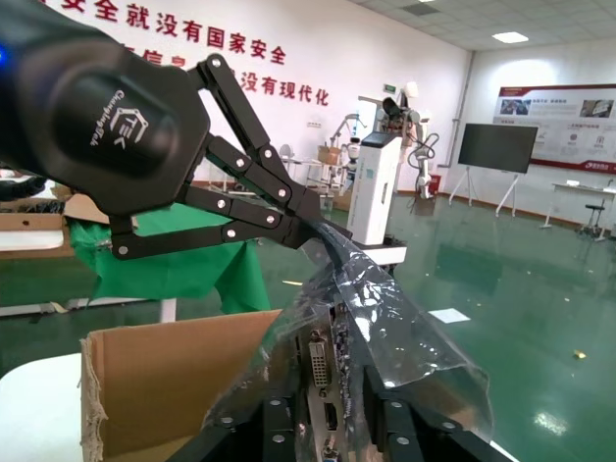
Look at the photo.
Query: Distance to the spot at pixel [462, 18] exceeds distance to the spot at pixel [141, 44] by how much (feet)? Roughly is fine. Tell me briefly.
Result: I'd say 3 ft.
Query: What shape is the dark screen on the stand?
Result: The dark screen is rectangular.
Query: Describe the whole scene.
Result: A black robotic gripper holds a clear plastic bag with a metal-bracketed electronic part inside, next to an open cardboard box. Behind it is a large room with a shiny green floor, white robotic equipment and a dark screen on a stand. Red Chinese characters run along the white wall.
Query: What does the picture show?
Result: It shows black robotic grippers handling a clear plastic bag with an electronic part in a large room with a green floor.
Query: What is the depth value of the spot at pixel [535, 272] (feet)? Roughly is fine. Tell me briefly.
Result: The depth is 13 ft.
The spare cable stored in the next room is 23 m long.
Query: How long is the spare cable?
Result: The spare cable is 23 m long.
